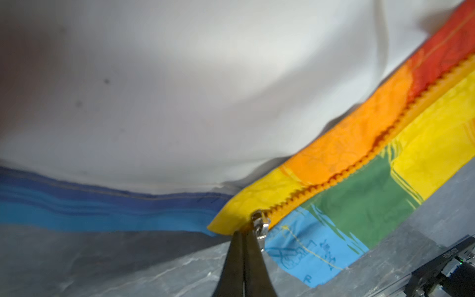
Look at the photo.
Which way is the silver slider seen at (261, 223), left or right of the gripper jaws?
right
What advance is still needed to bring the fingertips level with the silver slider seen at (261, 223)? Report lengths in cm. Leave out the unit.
0.6
